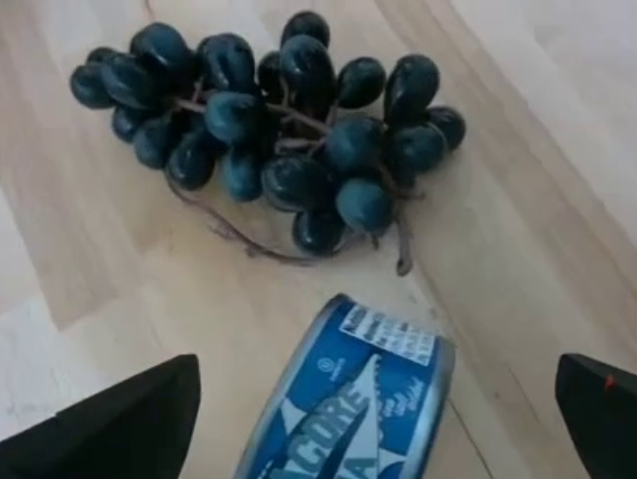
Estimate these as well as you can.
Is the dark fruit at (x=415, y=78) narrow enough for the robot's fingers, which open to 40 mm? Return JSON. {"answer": true}
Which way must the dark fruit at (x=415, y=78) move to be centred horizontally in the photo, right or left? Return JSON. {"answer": "left"}
